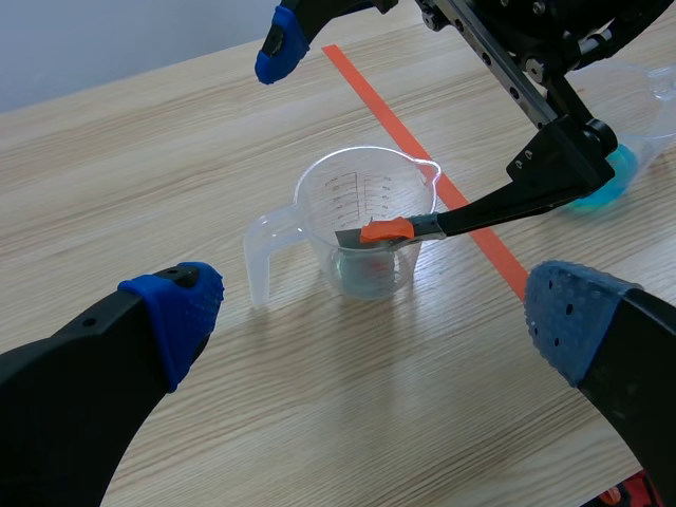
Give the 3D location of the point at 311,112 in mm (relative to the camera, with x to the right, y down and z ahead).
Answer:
(-34, -167, 463)

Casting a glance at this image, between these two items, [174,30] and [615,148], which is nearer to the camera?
[615,148]

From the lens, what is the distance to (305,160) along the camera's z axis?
16.55 inches

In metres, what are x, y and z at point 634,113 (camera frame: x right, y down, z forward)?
(0.253, -0.128, 0.355)

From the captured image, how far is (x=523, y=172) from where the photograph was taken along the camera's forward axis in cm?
18.4

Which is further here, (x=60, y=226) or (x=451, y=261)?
(x=60, y=226)

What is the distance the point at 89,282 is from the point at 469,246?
12.80 inches

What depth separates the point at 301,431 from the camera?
27.6 centimetres

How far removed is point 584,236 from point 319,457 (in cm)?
27.7

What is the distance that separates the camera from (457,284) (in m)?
0.330

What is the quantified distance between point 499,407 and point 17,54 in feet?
2.924

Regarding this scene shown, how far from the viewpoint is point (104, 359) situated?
0.254 feet

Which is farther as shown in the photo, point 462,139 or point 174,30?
point 174,30

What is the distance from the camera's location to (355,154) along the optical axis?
11.72 inches

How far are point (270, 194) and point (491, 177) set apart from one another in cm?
21.0

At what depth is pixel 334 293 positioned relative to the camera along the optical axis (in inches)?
13.11

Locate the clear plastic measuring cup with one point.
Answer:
(322, 202)

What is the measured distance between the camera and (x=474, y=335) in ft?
1.002
